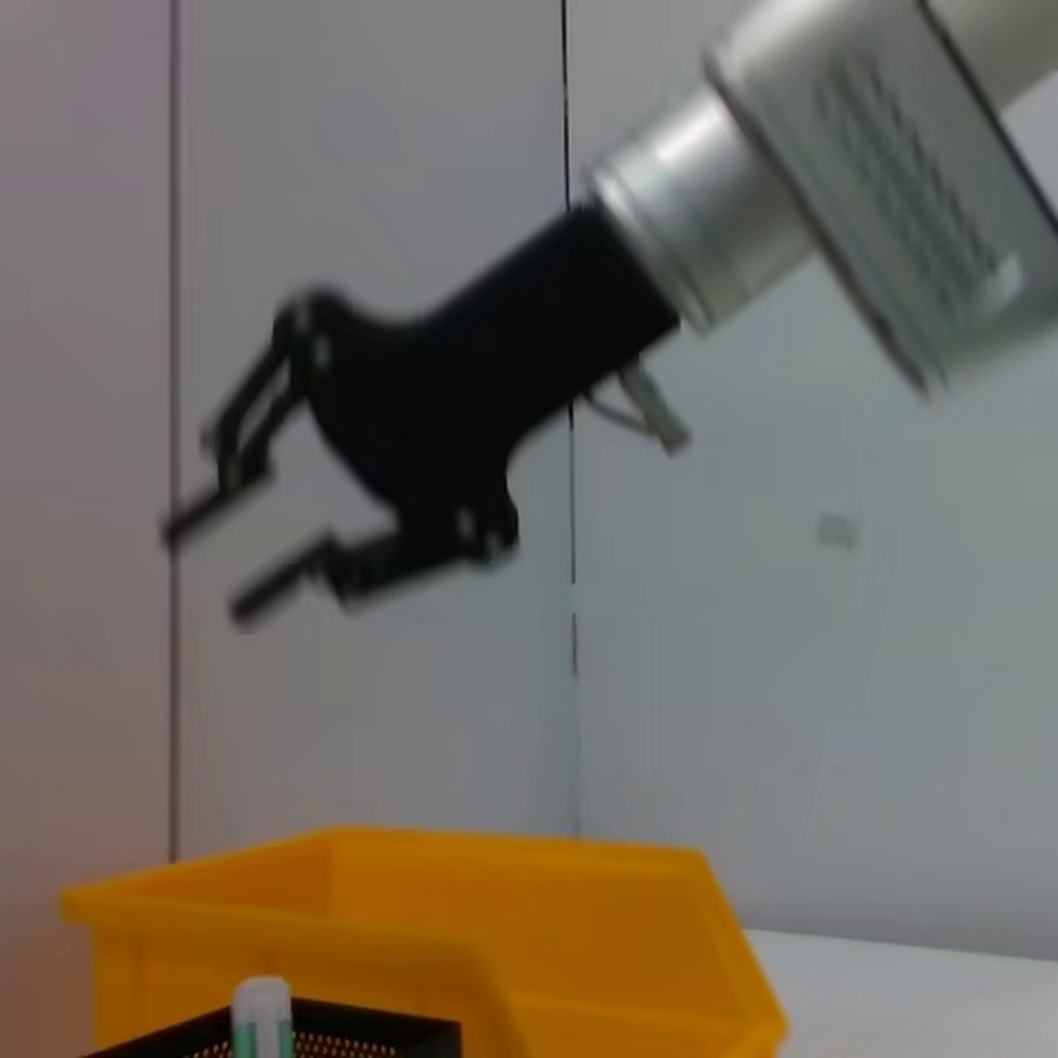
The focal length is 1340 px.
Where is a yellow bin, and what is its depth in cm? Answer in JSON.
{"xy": [400, 929], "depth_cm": 40.0}
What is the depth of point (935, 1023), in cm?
68.1
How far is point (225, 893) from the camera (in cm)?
52.8
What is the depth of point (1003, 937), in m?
0.830
